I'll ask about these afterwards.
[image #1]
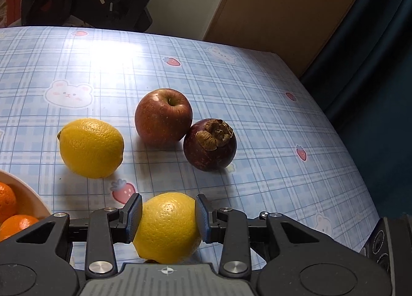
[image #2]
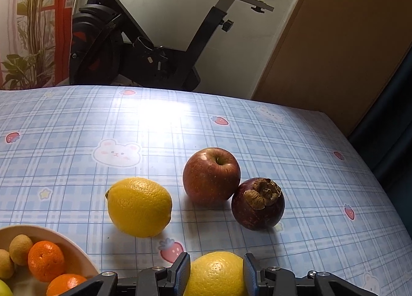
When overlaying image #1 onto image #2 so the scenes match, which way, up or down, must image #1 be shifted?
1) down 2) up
1
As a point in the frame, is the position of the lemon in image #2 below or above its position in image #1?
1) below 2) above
1
